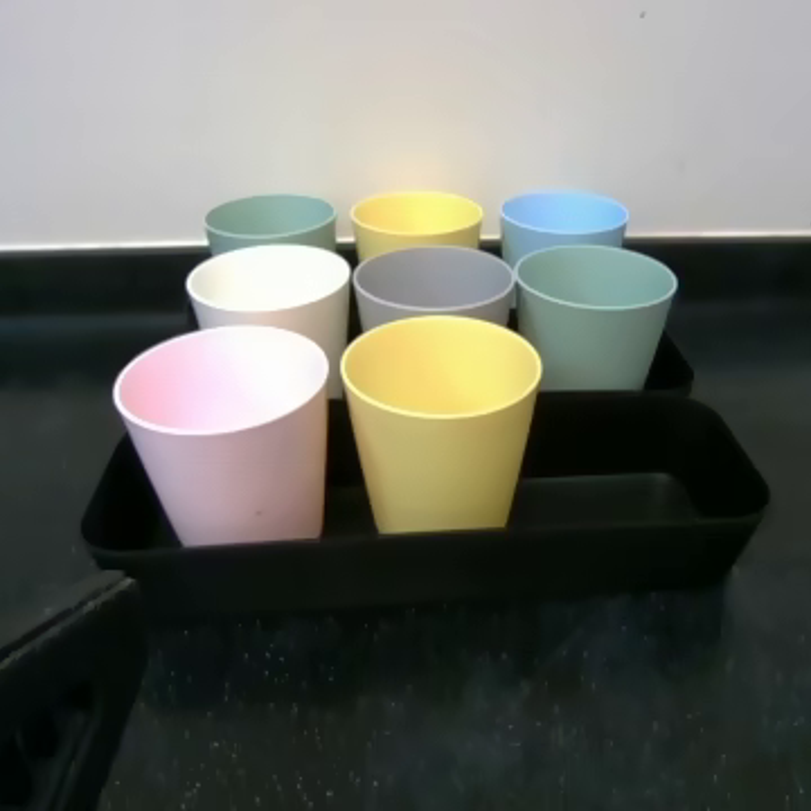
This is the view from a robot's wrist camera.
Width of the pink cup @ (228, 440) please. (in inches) 2.7 in
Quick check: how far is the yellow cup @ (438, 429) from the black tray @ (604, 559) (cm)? 9.0 cm
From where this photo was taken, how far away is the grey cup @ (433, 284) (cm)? 38.6 cm
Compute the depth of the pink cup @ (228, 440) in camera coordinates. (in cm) 24.4 cm
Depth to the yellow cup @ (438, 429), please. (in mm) 252 mm
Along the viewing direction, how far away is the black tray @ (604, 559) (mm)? 286 mm
